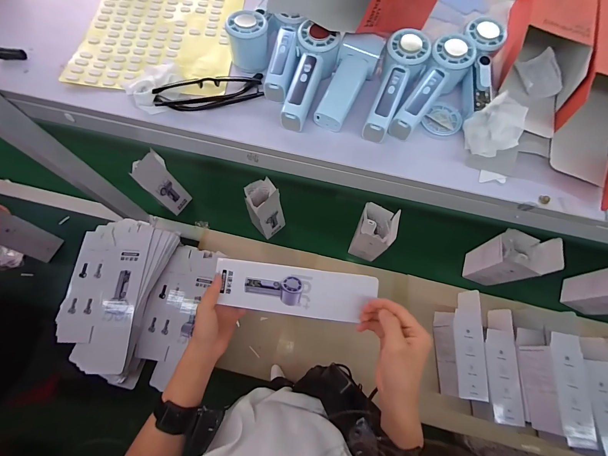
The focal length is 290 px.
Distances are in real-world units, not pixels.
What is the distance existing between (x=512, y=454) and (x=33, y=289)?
60.56 inches

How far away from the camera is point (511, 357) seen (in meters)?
0.660

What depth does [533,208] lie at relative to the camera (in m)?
0.380

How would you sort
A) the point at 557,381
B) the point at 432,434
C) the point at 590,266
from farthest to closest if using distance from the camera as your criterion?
the point at 432,434
the point at 590,266
the point at 557,381

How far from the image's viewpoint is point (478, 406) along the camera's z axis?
2.204 feet

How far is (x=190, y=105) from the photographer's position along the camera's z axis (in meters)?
0.419

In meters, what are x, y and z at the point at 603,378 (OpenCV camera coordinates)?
(0.665, 0.333, 0.652)

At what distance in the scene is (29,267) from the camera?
2.615ft

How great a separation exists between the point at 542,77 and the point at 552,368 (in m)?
0.570

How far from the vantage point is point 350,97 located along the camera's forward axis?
40.5 cm

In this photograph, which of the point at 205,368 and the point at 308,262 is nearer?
the point at 205,368

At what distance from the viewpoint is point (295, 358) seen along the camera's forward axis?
0.737 m

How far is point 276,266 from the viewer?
0.442m

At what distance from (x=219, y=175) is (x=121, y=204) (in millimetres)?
258

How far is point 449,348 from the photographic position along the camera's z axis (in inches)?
27.12

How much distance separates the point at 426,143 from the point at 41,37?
0.621 metres

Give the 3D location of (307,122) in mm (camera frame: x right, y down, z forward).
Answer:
(5, -146, 405)

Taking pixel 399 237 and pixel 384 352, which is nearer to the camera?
pixel 384 352

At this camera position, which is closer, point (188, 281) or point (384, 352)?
point (384, 352)

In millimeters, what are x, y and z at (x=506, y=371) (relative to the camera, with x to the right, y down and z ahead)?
(450, 318, 652)

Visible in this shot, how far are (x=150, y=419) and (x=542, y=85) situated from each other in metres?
0.737

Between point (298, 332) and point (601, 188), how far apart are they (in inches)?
25.01

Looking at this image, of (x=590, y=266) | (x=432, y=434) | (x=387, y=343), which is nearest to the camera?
(x=387, y=343)
